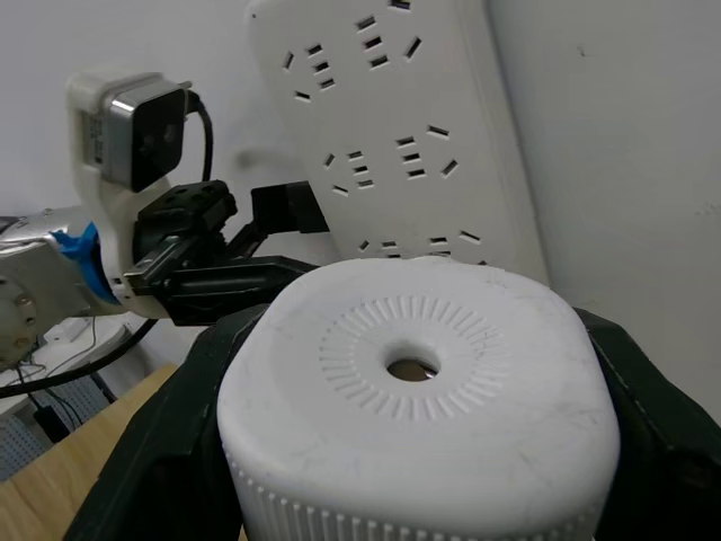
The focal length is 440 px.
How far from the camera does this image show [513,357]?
66 mm

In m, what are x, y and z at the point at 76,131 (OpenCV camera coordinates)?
(-0.109, -0.054, 0.163)

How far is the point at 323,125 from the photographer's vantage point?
0.17m

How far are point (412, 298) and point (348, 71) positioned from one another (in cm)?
10.3

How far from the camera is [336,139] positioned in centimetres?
16.9

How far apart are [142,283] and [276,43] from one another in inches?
4.26

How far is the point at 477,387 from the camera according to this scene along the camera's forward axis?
63mm

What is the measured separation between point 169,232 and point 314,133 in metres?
0.08

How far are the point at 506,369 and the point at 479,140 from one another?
102 mm

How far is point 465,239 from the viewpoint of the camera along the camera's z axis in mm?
169

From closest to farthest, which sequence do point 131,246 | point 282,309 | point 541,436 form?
point 541,436
point 282,309
point 131,246

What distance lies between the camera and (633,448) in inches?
2.38

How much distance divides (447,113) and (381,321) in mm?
96

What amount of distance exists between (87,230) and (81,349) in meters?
0.78

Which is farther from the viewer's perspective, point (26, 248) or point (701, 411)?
point (26, 248)

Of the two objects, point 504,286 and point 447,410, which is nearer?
point 447,410

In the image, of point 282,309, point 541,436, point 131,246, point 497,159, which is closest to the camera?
point 541,436

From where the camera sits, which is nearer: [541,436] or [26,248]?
[541,436]

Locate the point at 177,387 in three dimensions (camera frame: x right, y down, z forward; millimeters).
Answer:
(-28, 17, 66)

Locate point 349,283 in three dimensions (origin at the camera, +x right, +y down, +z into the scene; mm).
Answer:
(-3, 2, 84)

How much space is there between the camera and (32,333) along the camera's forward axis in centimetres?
21.2

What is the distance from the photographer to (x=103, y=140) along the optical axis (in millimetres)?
165

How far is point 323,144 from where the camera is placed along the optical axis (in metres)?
0.17
